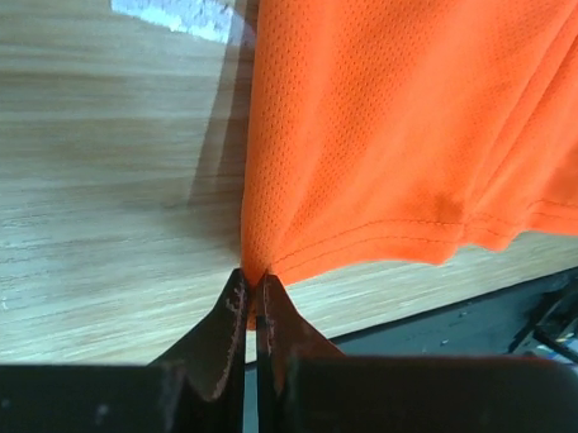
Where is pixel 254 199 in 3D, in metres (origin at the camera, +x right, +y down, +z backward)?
(-0.010, -0.005, -0.136)

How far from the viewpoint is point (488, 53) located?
0.158m

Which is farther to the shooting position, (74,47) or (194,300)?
(194,300)

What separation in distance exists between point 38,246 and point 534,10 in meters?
0.157

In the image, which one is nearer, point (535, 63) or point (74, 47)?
point (74, 47)

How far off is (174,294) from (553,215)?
180 millimetres

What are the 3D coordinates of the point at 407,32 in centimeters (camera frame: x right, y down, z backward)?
(3.1, -4.9, -13.3)

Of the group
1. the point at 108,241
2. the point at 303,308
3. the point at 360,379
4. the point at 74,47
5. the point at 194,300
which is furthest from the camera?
the point at 303,308

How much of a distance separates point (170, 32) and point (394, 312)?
189 mm

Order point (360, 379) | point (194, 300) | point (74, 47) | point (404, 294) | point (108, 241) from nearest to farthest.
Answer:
point (360, 379) → point (74, 47) → point (108, 241) → point (194, 300) → point (404, 294)

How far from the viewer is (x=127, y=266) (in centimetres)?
14.0

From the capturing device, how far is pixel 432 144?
6.85 inches

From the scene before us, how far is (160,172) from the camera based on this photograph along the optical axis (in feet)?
0.409

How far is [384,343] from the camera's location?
0.268m

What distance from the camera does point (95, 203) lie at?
12.0 centimetres

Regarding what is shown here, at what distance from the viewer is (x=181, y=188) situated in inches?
5.16

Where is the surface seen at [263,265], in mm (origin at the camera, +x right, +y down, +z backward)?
(-8, 15, -149)

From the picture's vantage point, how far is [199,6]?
10.2 centimetres

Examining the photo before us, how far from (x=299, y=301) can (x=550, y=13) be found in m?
0.131

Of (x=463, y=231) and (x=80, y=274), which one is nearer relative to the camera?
(x=80, y=274)

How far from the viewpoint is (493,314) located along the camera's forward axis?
32.5 centimetres

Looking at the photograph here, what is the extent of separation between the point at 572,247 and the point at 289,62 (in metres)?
0.281

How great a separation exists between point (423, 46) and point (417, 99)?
0.018 meters
